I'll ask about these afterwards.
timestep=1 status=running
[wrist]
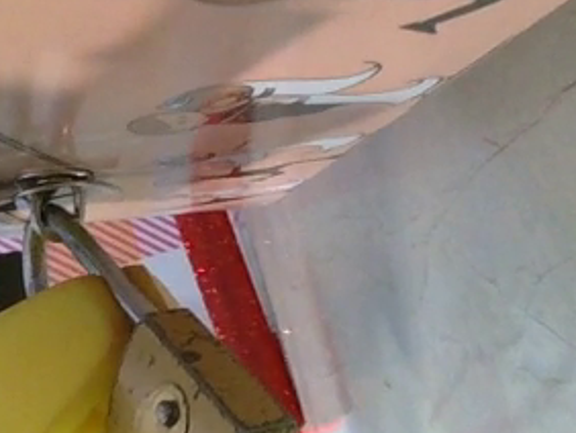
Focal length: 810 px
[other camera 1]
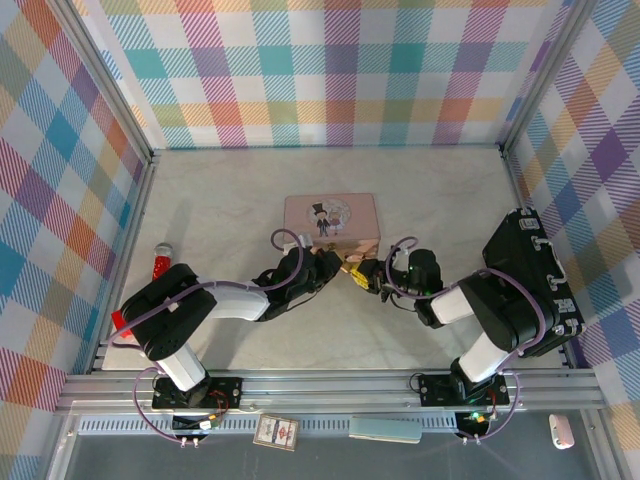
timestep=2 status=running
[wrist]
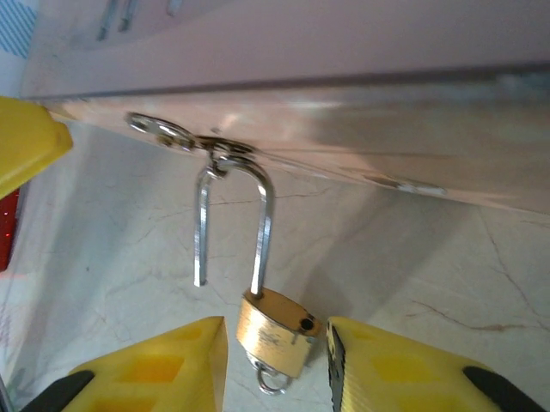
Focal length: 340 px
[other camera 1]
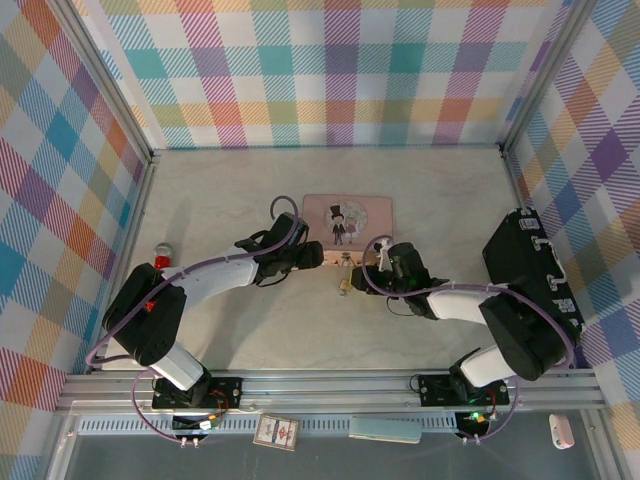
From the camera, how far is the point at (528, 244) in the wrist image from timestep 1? 17.7 cm.
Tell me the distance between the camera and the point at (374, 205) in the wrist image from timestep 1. 27.3 cm.
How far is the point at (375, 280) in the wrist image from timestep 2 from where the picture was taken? 11.9 cm.
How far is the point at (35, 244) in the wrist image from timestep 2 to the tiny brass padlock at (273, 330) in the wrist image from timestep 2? 38.2 cm.
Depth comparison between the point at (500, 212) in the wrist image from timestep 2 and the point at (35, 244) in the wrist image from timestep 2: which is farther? The point at (35, 244) in the wrist image from timestep 2.
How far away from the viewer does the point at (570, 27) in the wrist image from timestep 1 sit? 13.9 cm.
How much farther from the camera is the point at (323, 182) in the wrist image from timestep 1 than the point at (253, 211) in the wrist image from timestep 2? 16.4 cm.
